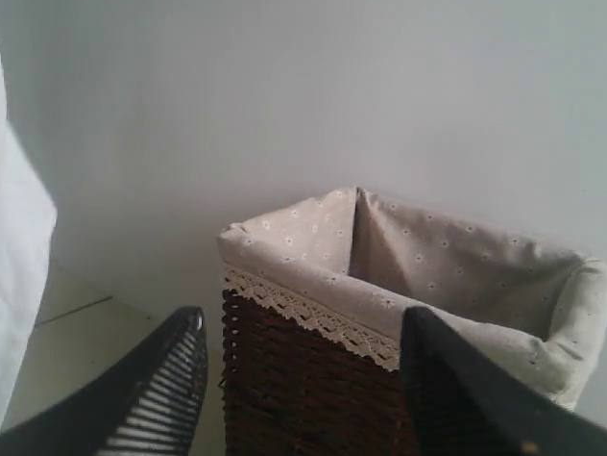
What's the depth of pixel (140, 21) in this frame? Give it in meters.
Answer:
0.755 m or so.
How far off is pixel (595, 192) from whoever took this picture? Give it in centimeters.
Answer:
It's 49.0 cm away.
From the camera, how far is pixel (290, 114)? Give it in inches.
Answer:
Roughly 25.7 in from the viewpoint.
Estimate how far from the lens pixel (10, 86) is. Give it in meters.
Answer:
Approximately 1.002 m.
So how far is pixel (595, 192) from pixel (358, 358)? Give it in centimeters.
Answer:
31.7 cm
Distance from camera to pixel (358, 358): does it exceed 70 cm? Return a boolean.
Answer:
False
